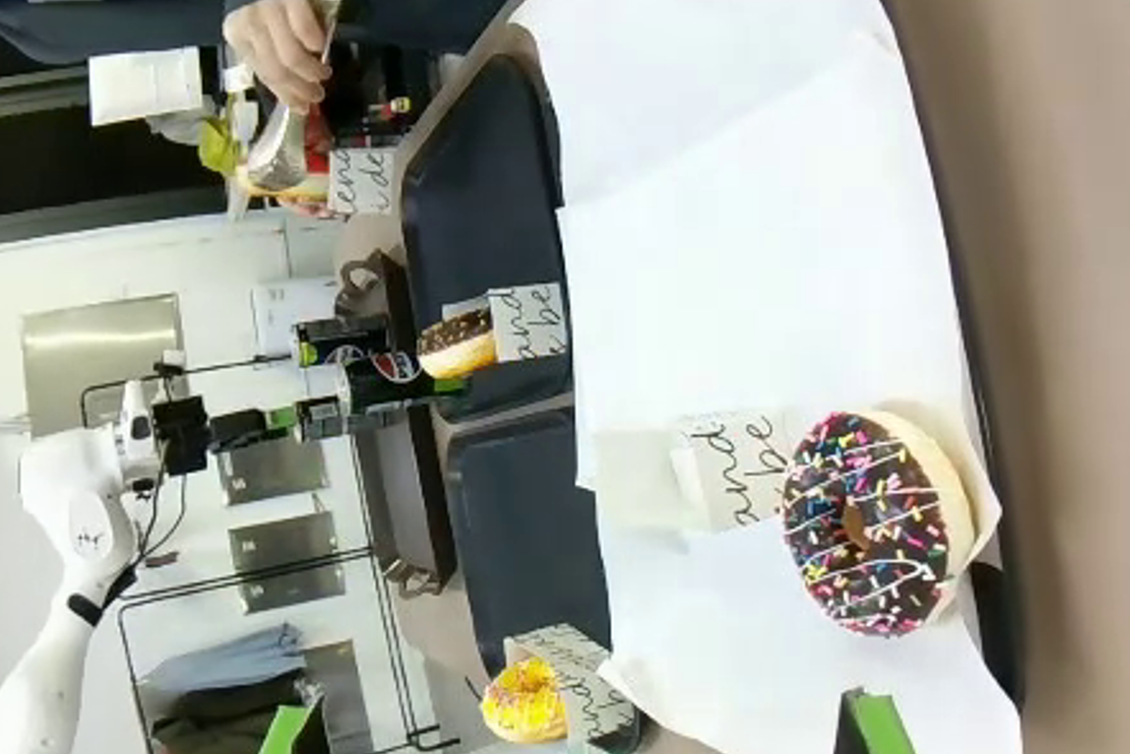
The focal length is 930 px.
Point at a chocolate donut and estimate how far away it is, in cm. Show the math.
Pixel: (875, 507)
Endpoints: (832, 415), (922, 624)
Size in pixels = √((922 − 832)² + (624 − 415)²) = 228 px
Real size ≈ 9.1 cm
Depth = focal length × real size ÷ size in pixels = 930 × 9.1 ÷ 228 = 37.1 cm
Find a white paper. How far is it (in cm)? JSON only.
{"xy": [131, 85], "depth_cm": 284.9}
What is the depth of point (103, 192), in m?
4.000
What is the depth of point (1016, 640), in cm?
31.3
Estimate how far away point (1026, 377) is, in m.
0.315
